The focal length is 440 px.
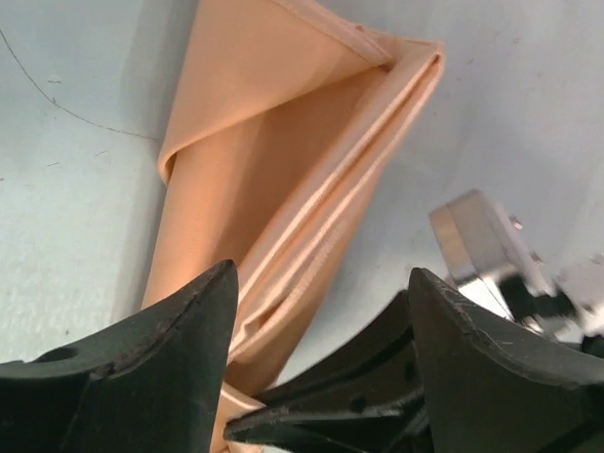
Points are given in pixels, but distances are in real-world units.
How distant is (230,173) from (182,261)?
4.3 cm

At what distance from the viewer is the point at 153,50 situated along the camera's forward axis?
6.71 inches

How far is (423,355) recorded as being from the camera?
12.3cm

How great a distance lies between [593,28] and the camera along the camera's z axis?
386 mm

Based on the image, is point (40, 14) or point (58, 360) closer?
point (58, 360)

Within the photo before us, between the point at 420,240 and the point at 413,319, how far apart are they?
0.639 ft

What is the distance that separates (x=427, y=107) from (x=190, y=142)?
16.9cm

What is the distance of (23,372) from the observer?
6.4 cm

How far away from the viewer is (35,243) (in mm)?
168

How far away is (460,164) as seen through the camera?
0.323 meters

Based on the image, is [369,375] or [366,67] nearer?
[366,67]

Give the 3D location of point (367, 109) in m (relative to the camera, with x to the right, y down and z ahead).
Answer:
(0.026, -0.046, 0.172)

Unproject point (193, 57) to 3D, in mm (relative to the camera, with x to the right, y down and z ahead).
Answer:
(-39, -62, 163)

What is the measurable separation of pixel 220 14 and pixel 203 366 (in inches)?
4.74

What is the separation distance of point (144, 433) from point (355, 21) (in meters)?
0.209

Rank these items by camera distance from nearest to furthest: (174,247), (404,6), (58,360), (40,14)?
(58,360)
(40,14)
(174,247)
(404,6)

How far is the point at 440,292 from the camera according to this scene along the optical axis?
0.374 feet

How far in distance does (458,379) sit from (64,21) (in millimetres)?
163

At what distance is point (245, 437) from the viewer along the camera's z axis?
0.740 feet

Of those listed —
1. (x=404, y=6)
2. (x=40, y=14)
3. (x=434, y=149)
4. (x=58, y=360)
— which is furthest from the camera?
(x=434, y=149)

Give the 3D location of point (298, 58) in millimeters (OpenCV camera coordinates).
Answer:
(-1, -63, 164)

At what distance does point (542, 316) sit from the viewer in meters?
0.147
